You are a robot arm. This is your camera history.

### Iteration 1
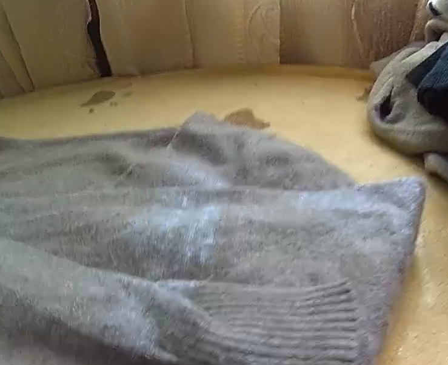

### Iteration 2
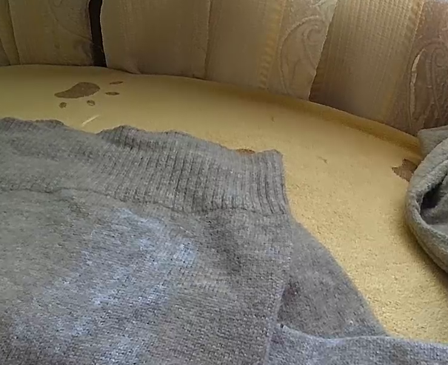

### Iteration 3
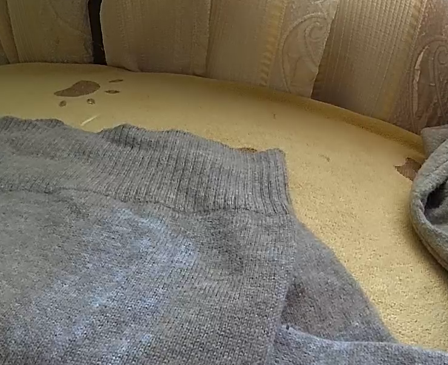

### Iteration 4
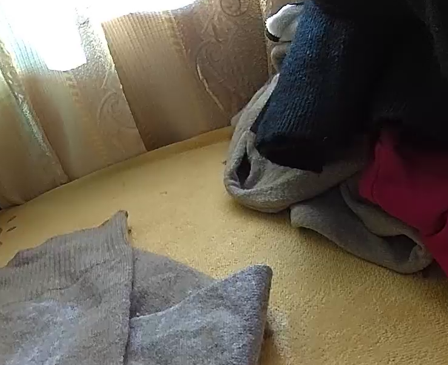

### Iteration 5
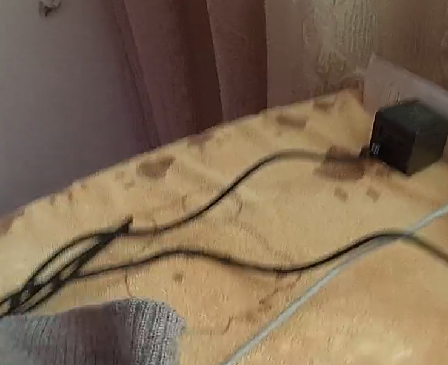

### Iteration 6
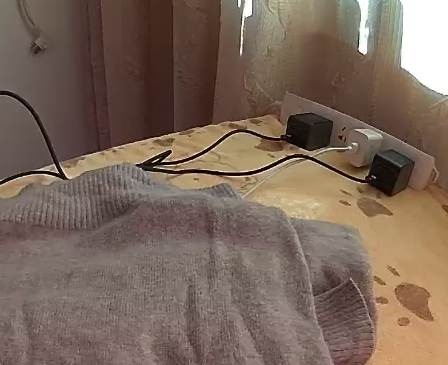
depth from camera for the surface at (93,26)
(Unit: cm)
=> Estimated at 87.8 cm.
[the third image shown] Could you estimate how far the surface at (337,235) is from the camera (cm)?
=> 19.6 cm or so.
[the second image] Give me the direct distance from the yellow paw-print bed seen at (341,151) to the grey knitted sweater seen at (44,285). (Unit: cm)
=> Best guess: 23.4 cm.
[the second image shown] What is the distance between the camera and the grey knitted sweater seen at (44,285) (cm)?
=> Close to 12.5 cm.
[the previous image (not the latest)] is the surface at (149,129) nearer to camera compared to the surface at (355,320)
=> No.
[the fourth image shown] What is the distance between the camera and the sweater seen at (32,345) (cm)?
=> It's 18.6 cm away.
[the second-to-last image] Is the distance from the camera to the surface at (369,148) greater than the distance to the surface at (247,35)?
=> No.
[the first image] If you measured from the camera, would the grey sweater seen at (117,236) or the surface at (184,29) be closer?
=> The grey sweater seen at (117,236).
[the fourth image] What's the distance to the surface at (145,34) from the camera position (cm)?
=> Its depth is about 34.7 cm.
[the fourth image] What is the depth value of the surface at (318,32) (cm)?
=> I'd estimate 20.6 cm.
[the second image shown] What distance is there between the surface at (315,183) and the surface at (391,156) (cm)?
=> Close to 10.5 cm.
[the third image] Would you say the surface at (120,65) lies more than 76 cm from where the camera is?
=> No.
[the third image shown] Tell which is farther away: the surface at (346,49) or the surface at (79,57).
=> It's the surface at (79,57).
